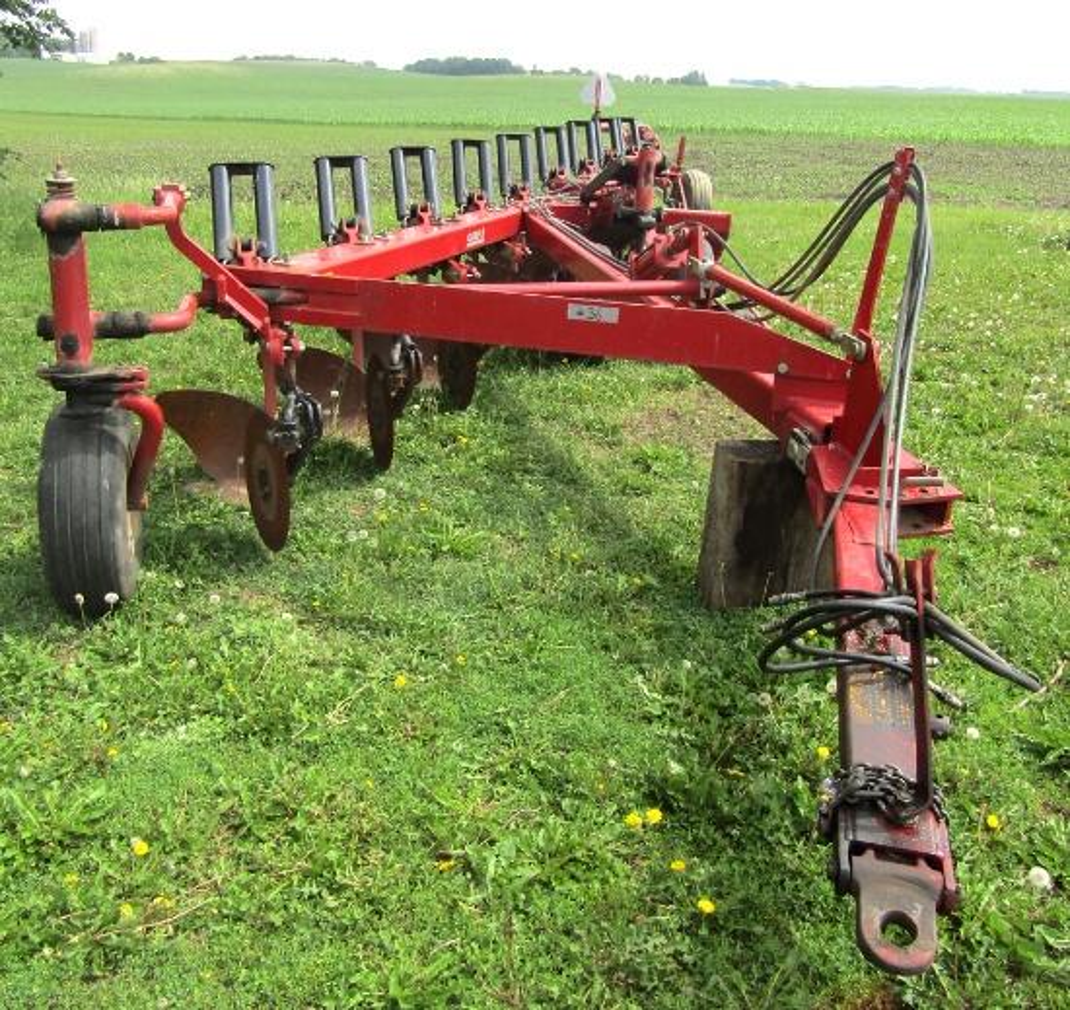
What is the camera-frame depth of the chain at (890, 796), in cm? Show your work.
Edges: (816, 807), (943, 795)
Actual size parallel to the image plane ≈ 21.3 cm
Size in pixels = √((943 - 816)² + (807 - 795)²) = 128 px
Focal length ≈ 1030 px
Depth = focal length × actual size / size in pixels = 1030 × 21.3 / 128 = 171.4 cm
